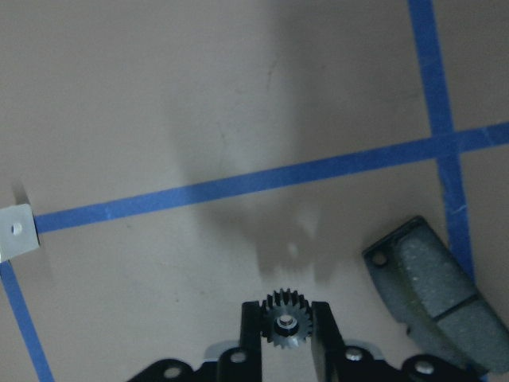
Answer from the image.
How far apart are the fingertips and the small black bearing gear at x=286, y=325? 1.5 cm from the fingertips.
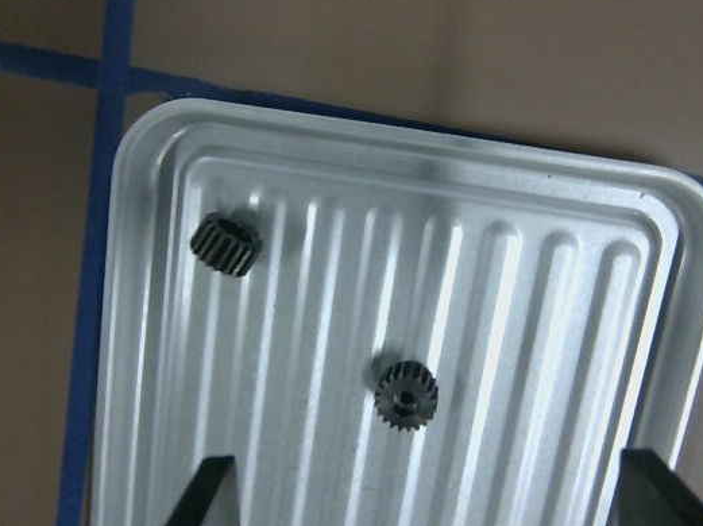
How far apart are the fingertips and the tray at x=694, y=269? 11.5 cm from the fingertips.
